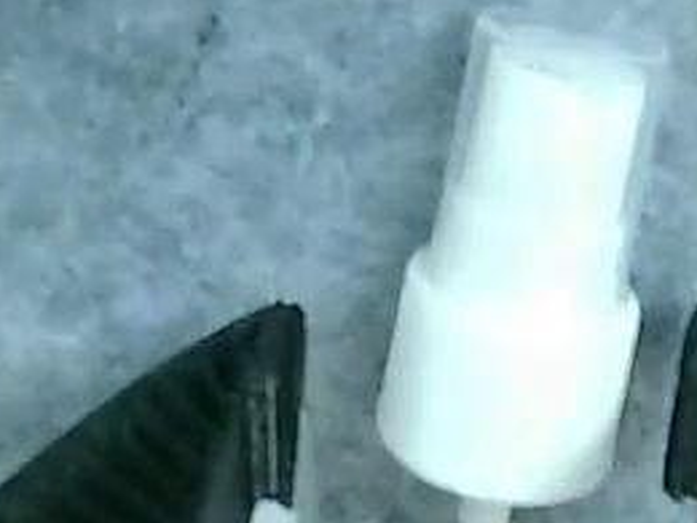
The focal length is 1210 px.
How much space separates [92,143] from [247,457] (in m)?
0.034

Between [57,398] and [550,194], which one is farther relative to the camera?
[57,398]

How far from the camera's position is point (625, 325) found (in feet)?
0.362

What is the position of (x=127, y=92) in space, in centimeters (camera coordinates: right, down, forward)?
(-2.1, -1.6, 11.7)

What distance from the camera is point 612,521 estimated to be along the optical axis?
0.137 m

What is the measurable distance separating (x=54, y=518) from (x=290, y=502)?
0.101 ft

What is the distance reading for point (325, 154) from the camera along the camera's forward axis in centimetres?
11.9

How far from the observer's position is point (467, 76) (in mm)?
109

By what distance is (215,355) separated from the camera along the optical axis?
0.114 metres

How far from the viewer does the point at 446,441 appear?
0.372ft

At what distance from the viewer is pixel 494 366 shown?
10.9 cm

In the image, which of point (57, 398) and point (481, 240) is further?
point (57, 398)

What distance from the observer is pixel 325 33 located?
113mm

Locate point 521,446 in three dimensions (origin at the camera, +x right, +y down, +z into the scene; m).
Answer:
(0.016, 0.017, 0.111)

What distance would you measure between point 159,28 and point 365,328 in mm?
38

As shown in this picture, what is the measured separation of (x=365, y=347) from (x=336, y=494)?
0.019 metres

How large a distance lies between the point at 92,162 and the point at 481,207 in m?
0.040

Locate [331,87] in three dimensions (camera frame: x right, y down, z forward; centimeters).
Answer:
(-0.2, -1.7, 11.5)

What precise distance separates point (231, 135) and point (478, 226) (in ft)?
0.090

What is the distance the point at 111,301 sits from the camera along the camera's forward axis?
0.417 feet

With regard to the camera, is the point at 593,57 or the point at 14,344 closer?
the point at 593,57
